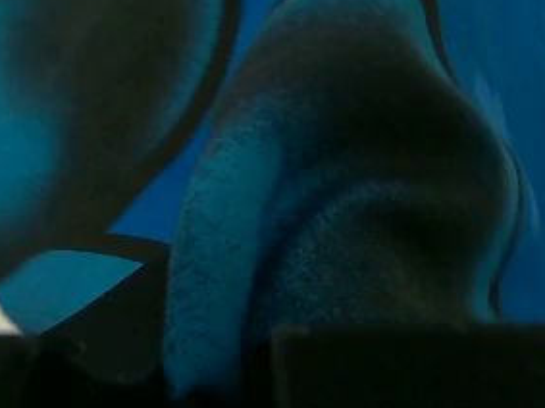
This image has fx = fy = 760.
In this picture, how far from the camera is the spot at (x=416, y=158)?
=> 11.0 cm
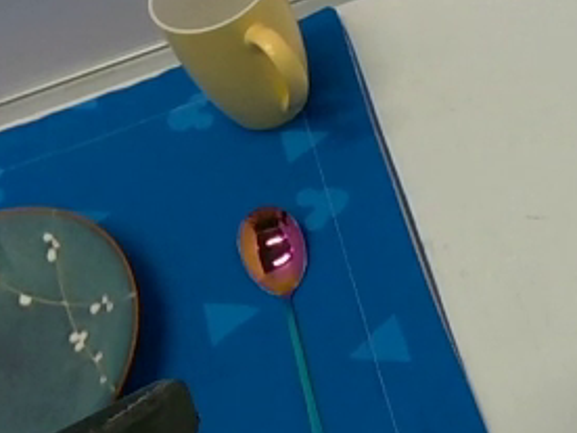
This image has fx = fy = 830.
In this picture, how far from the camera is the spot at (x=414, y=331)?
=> 45.0 cm
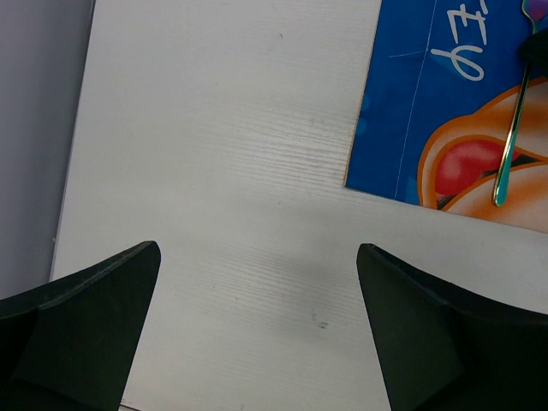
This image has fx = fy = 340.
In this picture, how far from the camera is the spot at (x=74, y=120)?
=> 35.4 cm
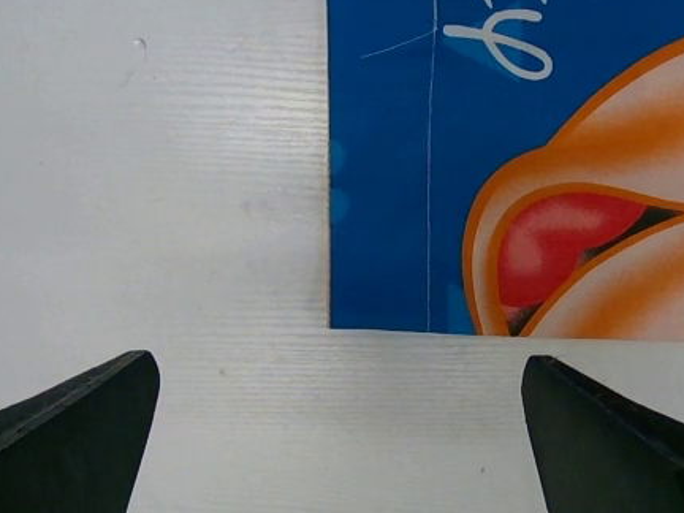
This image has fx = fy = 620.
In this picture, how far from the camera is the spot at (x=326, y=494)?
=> 30.1 cm
